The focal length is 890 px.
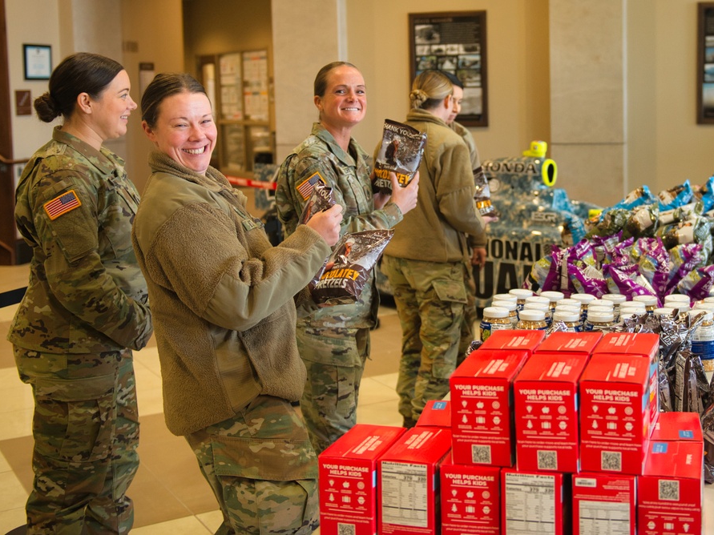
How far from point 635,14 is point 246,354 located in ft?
24.9

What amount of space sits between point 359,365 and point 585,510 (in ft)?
5.57

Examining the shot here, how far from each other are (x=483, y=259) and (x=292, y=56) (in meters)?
5.40

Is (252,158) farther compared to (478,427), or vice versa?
(252,158)

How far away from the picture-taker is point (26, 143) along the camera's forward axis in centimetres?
1041

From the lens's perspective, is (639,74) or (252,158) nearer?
(639,74)

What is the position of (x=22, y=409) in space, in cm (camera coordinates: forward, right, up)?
(527, -199, -85)

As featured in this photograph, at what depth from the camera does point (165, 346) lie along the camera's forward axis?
7.12 feet

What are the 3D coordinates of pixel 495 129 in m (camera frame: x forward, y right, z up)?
(9.58, 1.49, 1.49)

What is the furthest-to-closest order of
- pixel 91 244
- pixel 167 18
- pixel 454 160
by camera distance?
1. pixel 167 18
2. pixel 454 160
3. pixel 91 244

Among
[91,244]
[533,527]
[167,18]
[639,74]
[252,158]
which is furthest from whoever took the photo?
[252,158]

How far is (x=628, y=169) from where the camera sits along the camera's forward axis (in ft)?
28.9

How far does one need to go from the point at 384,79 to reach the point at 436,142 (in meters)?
5.84

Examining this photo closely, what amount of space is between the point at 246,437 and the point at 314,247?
49 cm

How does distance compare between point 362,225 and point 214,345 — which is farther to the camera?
point 362,225

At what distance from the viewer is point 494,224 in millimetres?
6308

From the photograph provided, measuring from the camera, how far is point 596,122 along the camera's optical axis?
875cm

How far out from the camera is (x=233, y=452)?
2.17m

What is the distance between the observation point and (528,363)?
1882mm

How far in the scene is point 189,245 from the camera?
2013 millimetres

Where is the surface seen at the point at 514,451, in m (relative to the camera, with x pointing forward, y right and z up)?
(1.80, 0.32, -0.37)

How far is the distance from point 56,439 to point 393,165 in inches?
59.3

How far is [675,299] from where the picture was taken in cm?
267
